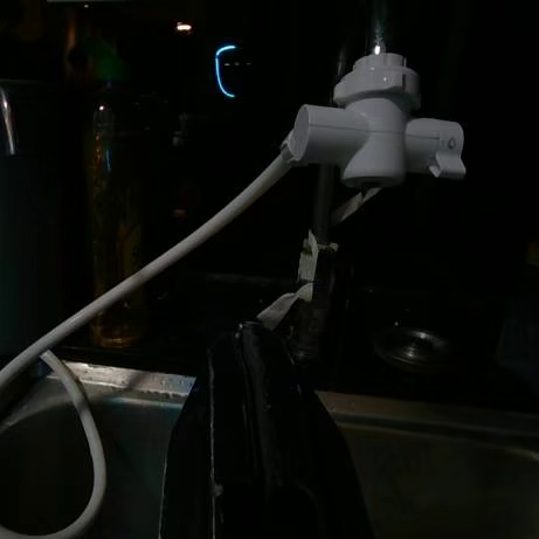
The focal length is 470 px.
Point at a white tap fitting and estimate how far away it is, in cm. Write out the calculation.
Pixel: (371, 137)
Edge pixels: (364, 57), (378, 186)
Apparent size = √((378 - 364)² + (186 - 57)²) = 130 px
True size ≈ 6.2 cm
Distance = focal length × true size / apparent size = 470 × 6.2 / 130 = 22.4 cm
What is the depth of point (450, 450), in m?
0.388
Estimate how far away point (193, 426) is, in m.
0.076
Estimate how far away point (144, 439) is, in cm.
42.2
